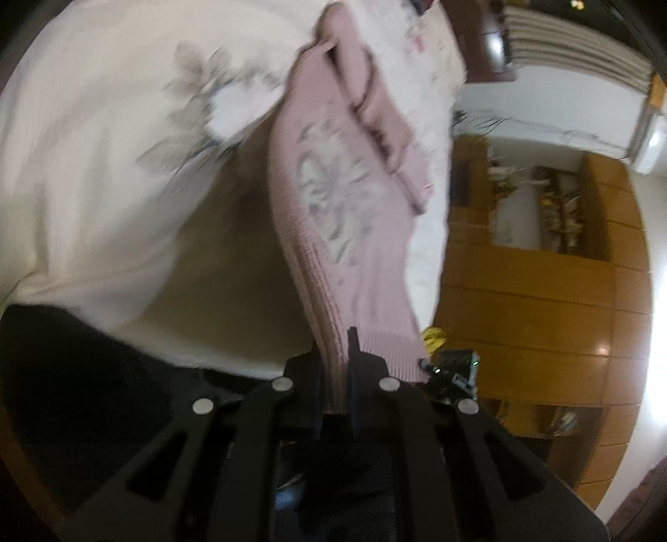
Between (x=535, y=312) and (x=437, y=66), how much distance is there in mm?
1687

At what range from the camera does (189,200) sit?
0.454 feet

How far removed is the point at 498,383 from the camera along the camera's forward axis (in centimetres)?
139.9

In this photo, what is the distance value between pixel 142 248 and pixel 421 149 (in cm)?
70.8

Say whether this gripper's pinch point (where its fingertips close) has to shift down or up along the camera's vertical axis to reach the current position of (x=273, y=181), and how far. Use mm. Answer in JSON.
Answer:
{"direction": "up", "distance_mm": 86}

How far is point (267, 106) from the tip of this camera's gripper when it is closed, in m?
0.188

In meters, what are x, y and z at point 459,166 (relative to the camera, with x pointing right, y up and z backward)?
(1.172, 1.005, -2.039)

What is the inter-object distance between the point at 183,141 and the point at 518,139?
2889mm

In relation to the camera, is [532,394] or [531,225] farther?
[531,225]

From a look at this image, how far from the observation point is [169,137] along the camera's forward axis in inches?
4.47

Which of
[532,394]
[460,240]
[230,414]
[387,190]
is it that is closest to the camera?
[230,414]

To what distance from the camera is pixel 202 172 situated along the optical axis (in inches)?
5.59

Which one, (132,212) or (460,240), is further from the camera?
(460,240)

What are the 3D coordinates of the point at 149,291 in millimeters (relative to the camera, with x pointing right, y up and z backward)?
(-109, -10, -123)

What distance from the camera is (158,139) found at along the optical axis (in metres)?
0.108

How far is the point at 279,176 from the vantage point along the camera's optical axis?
133 mm

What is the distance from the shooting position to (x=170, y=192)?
0.125 m

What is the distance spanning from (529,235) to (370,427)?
2.874 meters

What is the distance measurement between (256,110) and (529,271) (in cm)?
204.5

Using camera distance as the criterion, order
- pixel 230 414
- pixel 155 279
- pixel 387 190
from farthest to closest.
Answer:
1. pixel 387 190
2. pixel 155 279
3. pixel 230 414

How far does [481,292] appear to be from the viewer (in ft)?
5.449

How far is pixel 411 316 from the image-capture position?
1.477 feet

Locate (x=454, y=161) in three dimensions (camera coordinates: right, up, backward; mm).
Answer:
(1139, 1060, -2076)

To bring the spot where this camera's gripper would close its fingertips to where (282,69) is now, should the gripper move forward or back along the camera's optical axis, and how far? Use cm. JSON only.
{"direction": "forward", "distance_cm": 4.9}

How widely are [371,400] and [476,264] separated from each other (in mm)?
1979

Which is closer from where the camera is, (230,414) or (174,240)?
(230,414)

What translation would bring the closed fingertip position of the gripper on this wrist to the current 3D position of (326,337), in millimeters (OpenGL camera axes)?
(-3, 8, 23)
